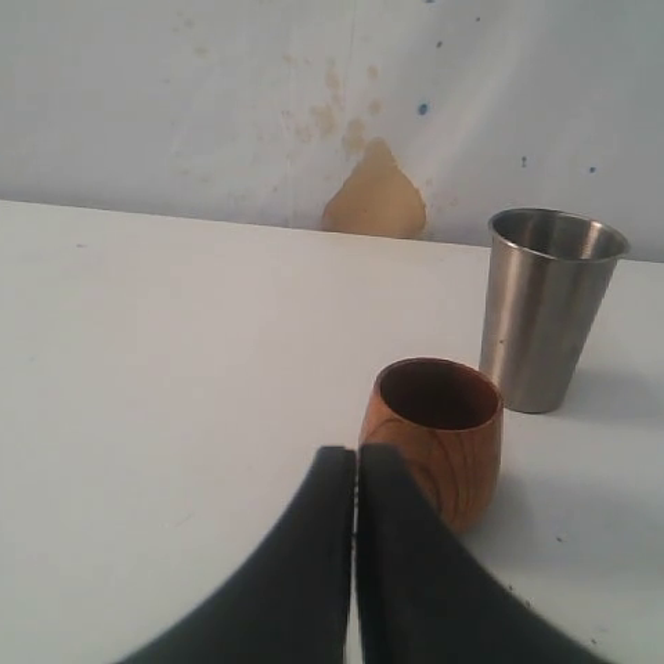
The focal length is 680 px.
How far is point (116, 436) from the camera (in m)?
0.417
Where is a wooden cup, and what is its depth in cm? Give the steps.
Position in the image: (436, 437)
Opposite edges: (384, 371), (496, 480)
Span in the image = √((496 − 384)² + (480 − 371)²) = 156 px
True span ≈ 7.9 cm
Distance = focal length × true span ÷ span in the image = 680 × 7.9 ÷ 156 = 34.4 cm
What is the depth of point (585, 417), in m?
0.477
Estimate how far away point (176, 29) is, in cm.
66.4
